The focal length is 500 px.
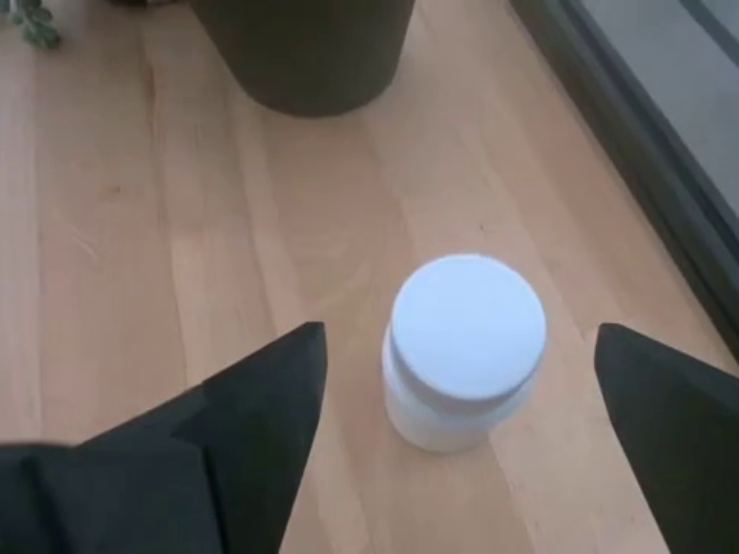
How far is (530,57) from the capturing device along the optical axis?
24.5cm

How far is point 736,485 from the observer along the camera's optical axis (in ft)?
0.209

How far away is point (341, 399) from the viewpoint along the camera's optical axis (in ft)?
0.581

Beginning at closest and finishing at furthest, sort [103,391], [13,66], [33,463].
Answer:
[33,463]
[103,391]
[13,66]

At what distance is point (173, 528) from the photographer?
0.055m

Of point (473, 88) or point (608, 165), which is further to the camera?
point (473, 88)

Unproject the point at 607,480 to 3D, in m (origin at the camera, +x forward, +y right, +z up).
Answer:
(0.161, 0.080, -0.069)

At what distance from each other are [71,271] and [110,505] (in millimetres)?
182

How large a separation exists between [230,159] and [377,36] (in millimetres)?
82

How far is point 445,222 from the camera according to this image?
0.206 metres

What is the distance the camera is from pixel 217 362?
18.4 centimetres

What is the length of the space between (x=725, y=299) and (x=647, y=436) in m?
0.123

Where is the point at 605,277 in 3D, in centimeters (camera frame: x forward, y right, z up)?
(19.3, 9.5, 0.0)

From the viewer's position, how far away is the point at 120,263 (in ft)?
0.664

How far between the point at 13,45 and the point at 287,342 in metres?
0.257

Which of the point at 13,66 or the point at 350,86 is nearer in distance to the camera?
the point at 350,86

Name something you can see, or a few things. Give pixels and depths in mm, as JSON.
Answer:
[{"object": "far-edge bottle", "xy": [464, 353], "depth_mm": 111}]

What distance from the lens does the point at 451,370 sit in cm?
10.9
